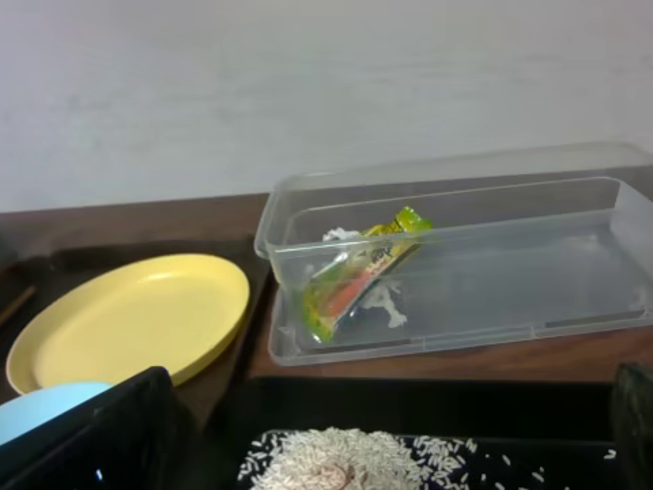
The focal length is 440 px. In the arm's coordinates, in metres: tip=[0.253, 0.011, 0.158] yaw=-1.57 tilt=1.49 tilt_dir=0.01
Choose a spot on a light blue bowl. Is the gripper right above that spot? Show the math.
Light blue bowl: at (29, 410)
Going straight down, the gripper lands: below the picture
Offset right in the picture ≈ -0.224 m
Offset up in the picture ≈ 0.111 m
Picture right, in the arm's axes = (cos(yaw), sin(yaw)) = (cos(-1.57), sin(-1.57)) = (0.001, -1.000)
Picture up, in the arm's axes = (-sin(yaw), cos(yaw)) = (1.000, 0.001)
Move = offset right × picture right + offset up × picture up = -0.224 × (0.001, -1.000) + 0.111 × (1.000, 0.001) = (0.111, 0.224) m
Goal = tip + move = (0.253, 0.011) + (0.111, 0.224) = (0.364, 0.235) m
Distance to move = √(0.111² + 0.224²) = 0.250 m
Lined up (within 0.02 m)? 0.250 ≥ 0.02, so no
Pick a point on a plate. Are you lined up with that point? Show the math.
Plate: at (153, 315)
Going straight down, the gripper lands: below the picture
Offset right in the picture ≈ -0.227 m
Offset up in the picture ≈ 0.248 m
Picture right, in the arm's axes = (cos(yaw), sin(yaw)) = (cos(-1.57), sin(-1.57)) = (0.001, -1.000)
Picture up, in the arm's axes = (-sin(yaw), cos(yaw)) = (1.000, 0.001)
Move = offset right × picture right + offset up × picture up = -0.227 × (0.001, -1.000) + 0.248 × (1.000, 0.001) = (0.248, 0.227) m
Goal = tip + move = (0.253, 0.011) + (0.248, 0.227) = (0.501, 0.238) m
Distance to move = √(0.248² + 0.227²) = 0.336 m
Lined up (within 0.02 m)? 0.336 ≥ 0.02, so no
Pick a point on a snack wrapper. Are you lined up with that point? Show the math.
Snack wrapper: at (340, 283)
Going straight down, the gripper lands: below the picture
Offset right in the picture ≈ -0.045 m
Offset up in the picture ≈ 0.211 m
Picture right, in the arm's axes = (cos(yaw), sin(yaw)) = (cos(-1.57), sin(-1.57)) = (0.001, -1.000)
Picture up, in the arm's axes = (-sin(yaw), cos(yaw)) = (1.000, 0.001)
Move = offset right × picture right + offset up × picture up = -0.045 × (0.001, -1.000) + 0.211 × (1.000, 0.001) = (0.211, 0.045) m
Goal = tip + move = (0.253, 0.011) + (0.211, 0.045) = (0.464, 0.056) m
Distance to move = √(0.211² + 0.045²) = 0.216 m
Lined up (within 0.02 m)? 0.216 ≥ 0.02, so no
